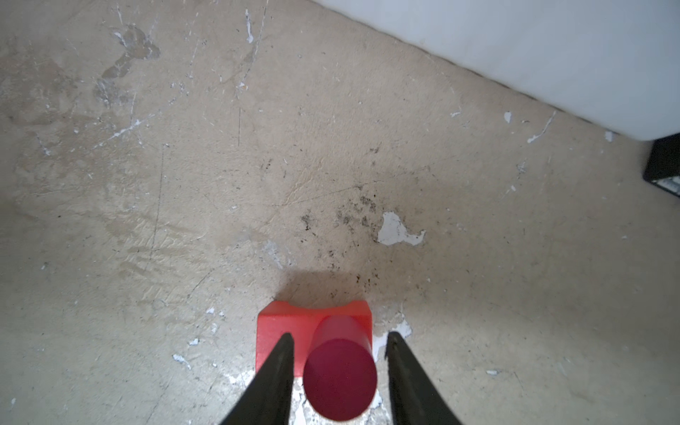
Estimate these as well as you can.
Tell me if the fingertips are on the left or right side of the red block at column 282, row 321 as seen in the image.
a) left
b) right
b)
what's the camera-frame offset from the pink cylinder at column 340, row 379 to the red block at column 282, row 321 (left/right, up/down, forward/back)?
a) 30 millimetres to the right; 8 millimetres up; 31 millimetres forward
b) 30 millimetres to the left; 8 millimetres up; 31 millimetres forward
b)
